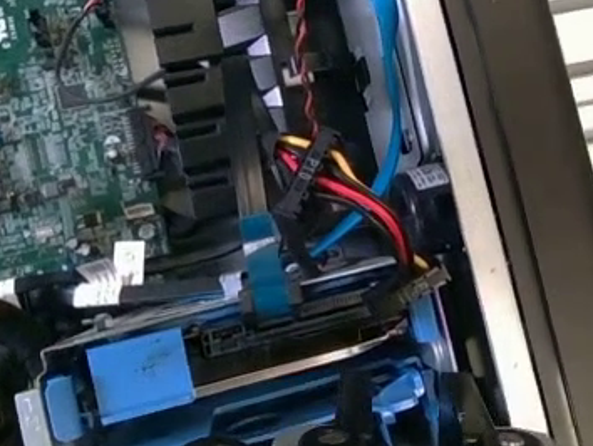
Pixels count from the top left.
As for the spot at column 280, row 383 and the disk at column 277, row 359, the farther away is the spot at column 280, row 383.
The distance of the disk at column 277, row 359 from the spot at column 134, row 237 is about 6.1 inches.
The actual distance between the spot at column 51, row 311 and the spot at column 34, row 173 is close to 3.4 inches.
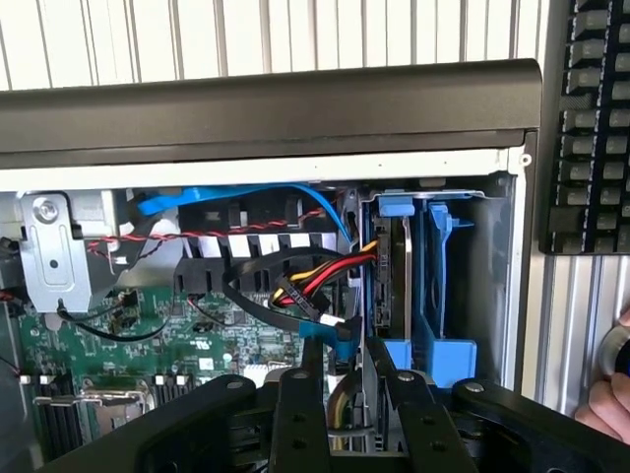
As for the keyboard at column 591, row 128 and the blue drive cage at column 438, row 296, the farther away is the keyboard.
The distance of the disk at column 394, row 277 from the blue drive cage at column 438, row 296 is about 2.0 inches.
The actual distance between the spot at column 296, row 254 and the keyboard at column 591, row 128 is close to 9.5 inches.
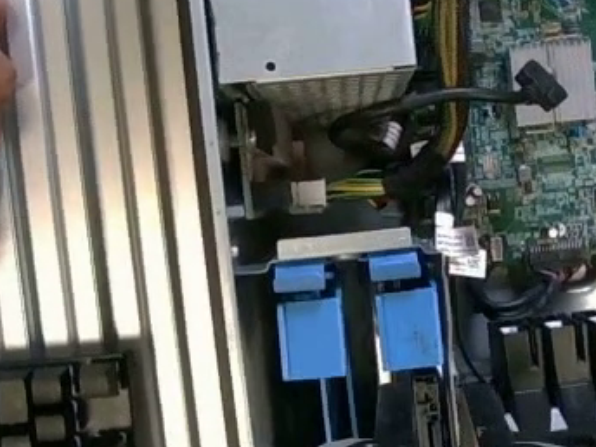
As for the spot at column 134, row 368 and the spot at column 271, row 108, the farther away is the spot at column 134, row 368.
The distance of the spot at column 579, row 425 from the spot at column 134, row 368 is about 9.5 inches.
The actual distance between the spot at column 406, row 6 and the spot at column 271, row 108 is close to 2.6 inches.
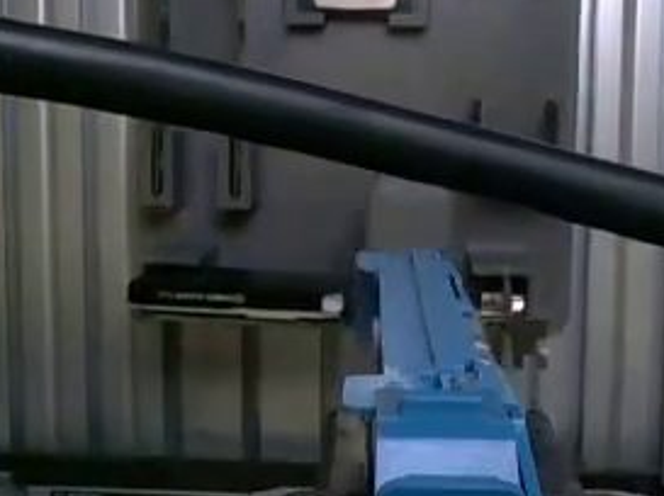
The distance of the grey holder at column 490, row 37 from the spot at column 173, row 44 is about 5.8 inches.
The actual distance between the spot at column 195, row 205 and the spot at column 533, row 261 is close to 6.4 inches.
